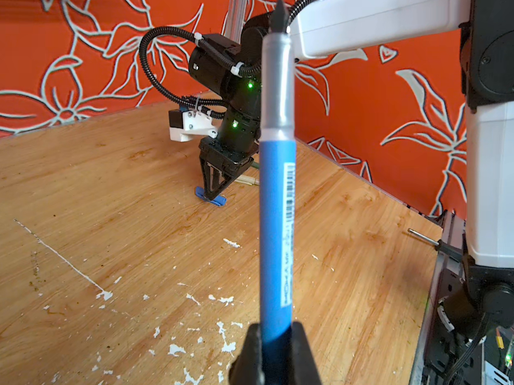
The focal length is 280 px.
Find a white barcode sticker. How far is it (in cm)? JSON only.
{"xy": [289, 166], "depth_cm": 8.1}
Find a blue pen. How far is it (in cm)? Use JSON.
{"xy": [278, 144], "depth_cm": 8.0}
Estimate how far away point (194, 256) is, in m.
0.41
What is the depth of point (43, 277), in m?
0.33
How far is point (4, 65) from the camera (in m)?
0.47
